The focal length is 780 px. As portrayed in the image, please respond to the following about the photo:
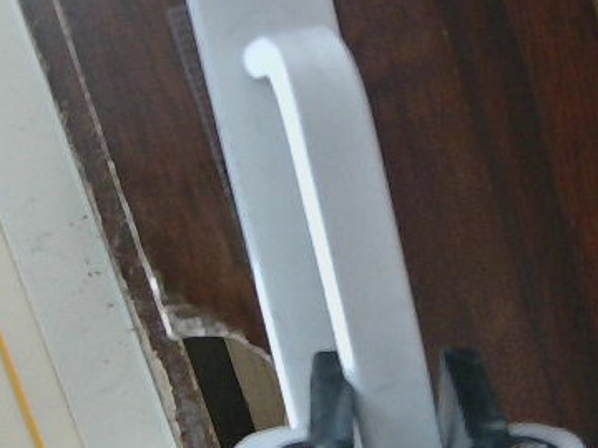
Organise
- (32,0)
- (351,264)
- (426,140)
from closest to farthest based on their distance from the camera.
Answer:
(351,264) < (32,0) < (426,140)

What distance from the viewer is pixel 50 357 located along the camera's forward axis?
0.253 meters

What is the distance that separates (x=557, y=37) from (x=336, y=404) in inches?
7.61

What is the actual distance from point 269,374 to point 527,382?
95 millimetres

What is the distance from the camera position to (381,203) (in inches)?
5.18

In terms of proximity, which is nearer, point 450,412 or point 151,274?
point 450,412

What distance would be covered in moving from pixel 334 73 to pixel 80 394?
0.547 ft

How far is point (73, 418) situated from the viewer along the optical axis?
256 millimetres

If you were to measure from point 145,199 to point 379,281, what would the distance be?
0.133 meters

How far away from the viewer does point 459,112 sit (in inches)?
10.56

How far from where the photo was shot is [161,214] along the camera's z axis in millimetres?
250

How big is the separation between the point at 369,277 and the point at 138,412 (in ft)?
0.495

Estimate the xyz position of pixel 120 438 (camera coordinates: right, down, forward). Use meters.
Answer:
(-0.058, 0.070, 0.258)

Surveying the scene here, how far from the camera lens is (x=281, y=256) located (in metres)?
0.156

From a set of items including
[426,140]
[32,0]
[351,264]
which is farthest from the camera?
[426,140]

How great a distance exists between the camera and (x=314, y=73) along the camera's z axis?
130mm

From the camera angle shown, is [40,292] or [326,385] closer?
[326,385]

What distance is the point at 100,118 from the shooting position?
0.801ft

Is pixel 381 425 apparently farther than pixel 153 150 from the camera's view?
No

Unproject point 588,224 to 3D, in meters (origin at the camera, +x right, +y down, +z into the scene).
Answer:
(0.106, 0.000, 0.280)

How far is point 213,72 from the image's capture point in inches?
6.06

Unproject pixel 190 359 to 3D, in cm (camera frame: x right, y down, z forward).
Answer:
(-3.5, 4.3, 25.5)

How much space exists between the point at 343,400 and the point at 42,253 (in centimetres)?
14.9
